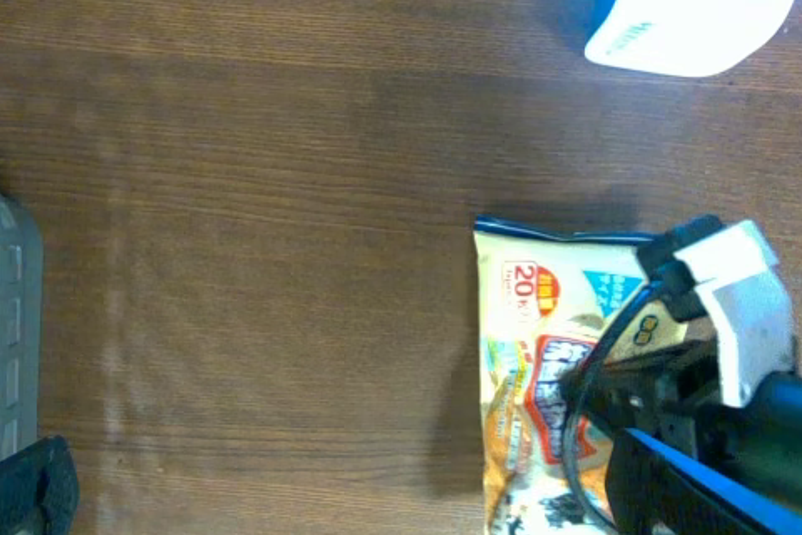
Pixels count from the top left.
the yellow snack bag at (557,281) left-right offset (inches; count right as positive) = 5.0
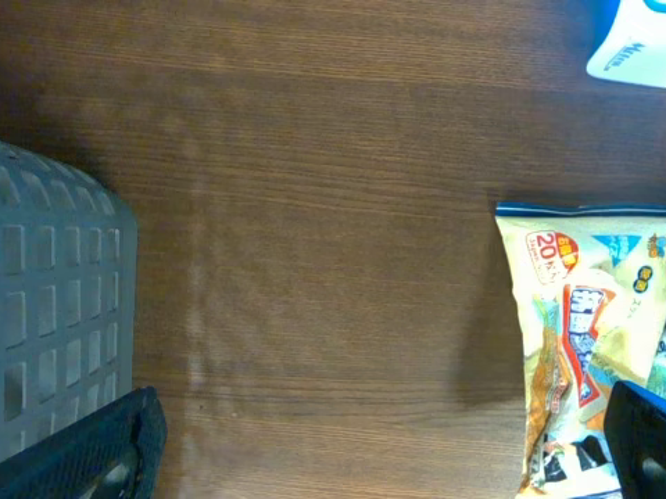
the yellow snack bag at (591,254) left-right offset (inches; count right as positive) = 5.7
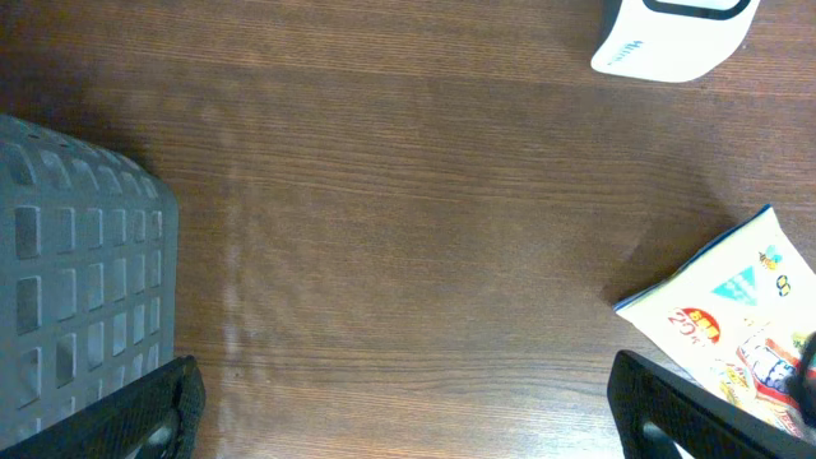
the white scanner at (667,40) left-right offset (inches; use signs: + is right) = 7.3
